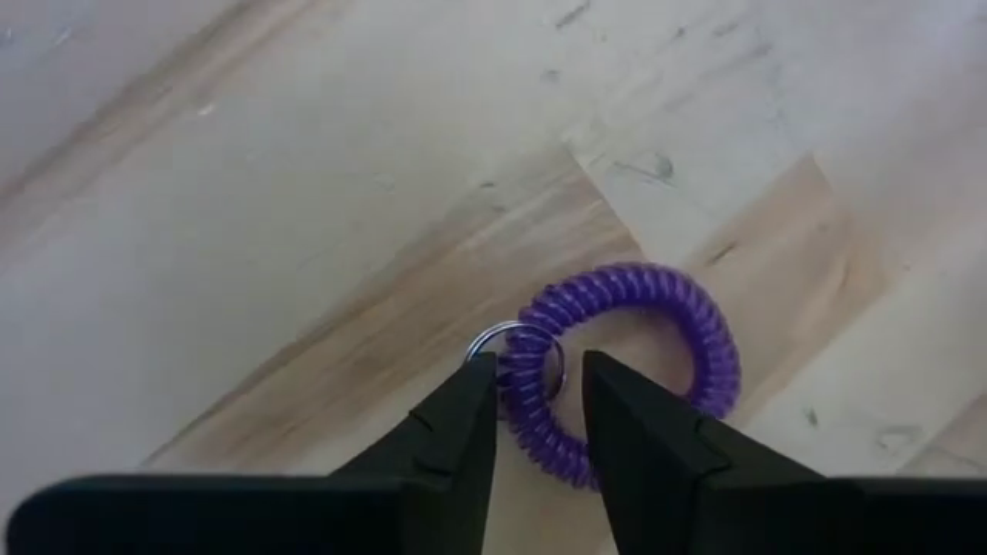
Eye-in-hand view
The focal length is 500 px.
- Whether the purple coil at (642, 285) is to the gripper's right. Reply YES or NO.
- YES.
